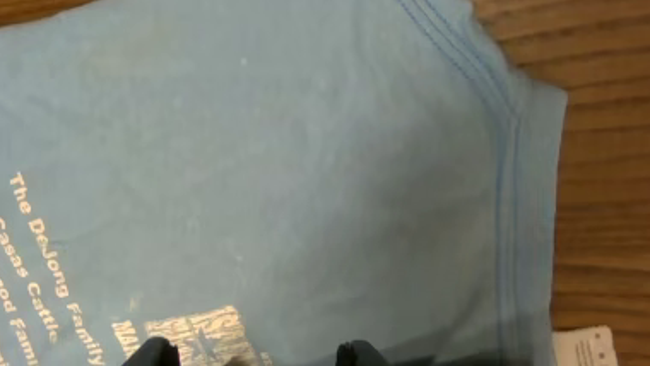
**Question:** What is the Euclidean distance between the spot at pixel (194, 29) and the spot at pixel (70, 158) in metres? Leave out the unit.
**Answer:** 0.093

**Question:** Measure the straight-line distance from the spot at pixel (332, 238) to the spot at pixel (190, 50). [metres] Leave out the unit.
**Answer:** 0.110

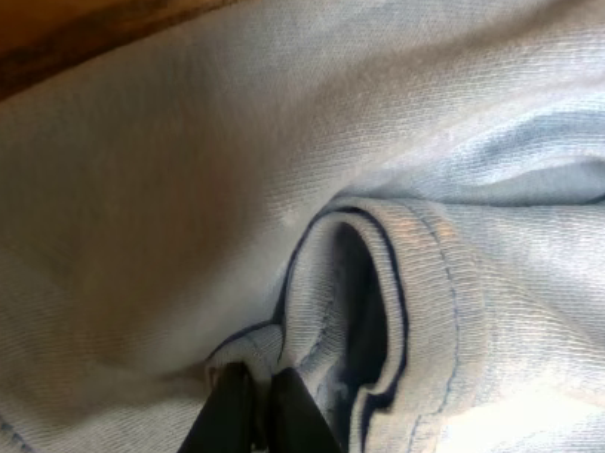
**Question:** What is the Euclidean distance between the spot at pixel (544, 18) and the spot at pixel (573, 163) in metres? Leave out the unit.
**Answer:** 0.031

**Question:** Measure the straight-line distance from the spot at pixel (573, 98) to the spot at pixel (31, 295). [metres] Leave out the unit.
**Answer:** 0.102

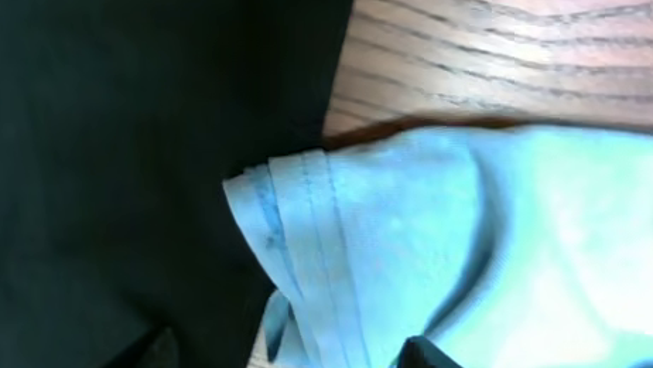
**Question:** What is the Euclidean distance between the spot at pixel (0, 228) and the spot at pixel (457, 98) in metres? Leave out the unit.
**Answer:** 0.163

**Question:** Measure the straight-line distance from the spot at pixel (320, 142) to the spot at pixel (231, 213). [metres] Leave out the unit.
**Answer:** 0.037

